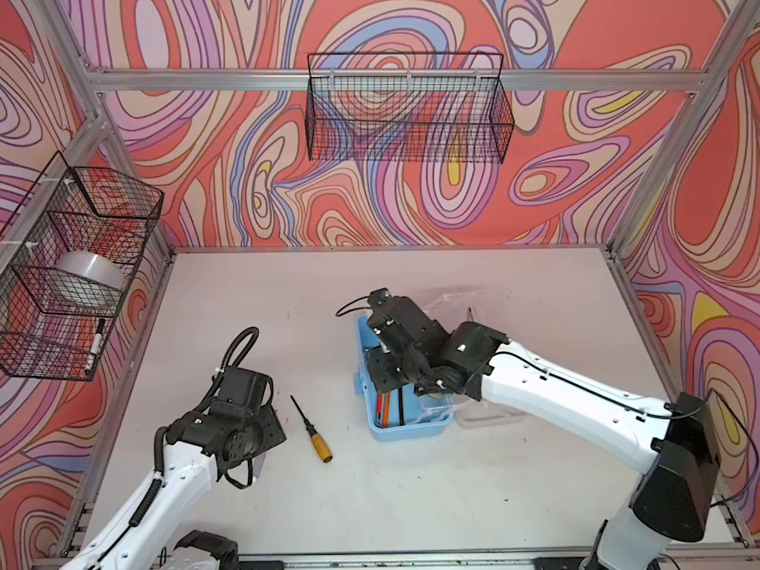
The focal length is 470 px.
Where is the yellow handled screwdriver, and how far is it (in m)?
(323, 451), 0.881 m
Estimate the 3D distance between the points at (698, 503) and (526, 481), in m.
0.462
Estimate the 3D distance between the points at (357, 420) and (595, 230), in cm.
82.6
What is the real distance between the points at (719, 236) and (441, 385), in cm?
73.0
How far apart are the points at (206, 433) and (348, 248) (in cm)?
76.8
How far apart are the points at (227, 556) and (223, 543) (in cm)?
1.8
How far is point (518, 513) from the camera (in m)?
0.823
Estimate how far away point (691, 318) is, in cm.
99.3
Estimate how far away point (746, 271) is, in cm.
84.0
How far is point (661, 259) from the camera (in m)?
1.099
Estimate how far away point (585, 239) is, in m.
1.286
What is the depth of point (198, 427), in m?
0.588
